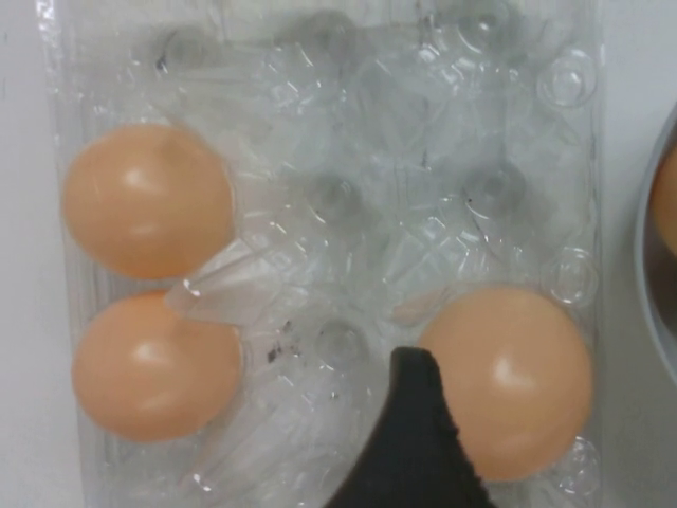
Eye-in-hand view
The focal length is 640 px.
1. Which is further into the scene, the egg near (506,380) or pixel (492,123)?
pixel (492,123)
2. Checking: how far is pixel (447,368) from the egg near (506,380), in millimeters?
14 millimeters
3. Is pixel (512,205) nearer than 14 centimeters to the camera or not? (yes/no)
no
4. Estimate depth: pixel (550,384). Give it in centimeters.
15.1 centimeters
